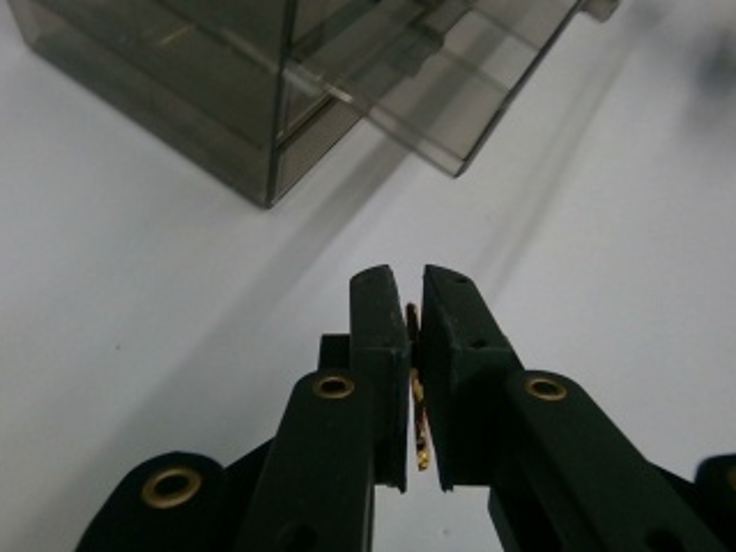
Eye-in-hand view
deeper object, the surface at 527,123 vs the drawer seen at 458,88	The surface at 527,123.
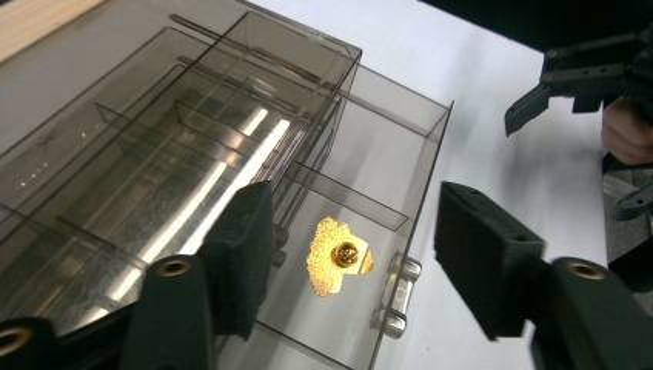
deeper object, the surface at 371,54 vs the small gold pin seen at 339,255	The surface at 371,54.
